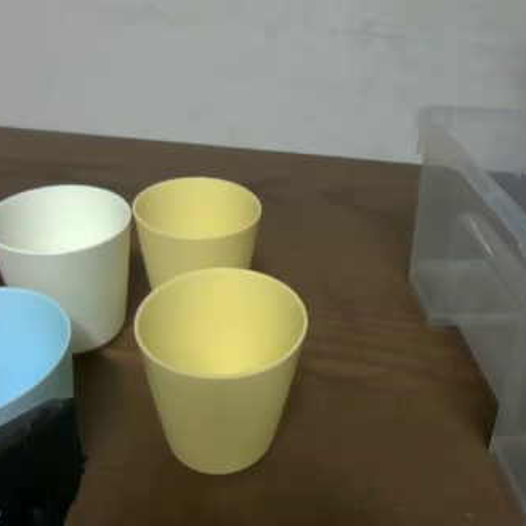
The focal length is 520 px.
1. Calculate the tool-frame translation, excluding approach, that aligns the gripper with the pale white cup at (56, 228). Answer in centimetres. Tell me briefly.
Shift 16.4cm to the left and 6.5cm down.
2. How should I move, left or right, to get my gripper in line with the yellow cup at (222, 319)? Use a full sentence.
The side of the gripper that the yellow cup at (222, 319) is on is the left.
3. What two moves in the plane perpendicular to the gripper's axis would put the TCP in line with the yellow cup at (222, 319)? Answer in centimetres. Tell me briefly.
Go 5.1cm to the left and 8.6cm down.
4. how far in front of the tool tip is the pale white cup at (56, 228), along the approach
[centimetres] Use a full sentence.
The forward offset of the pale white cup at (56, 228) from the gripper's fingertips along the gripper's axis is 22.3cm.
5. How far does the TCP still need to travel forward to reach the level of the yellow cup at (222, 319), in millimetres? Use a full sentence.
The fingertips would come level with the yellow cup at (222, 319) after a forward move of 155mm.
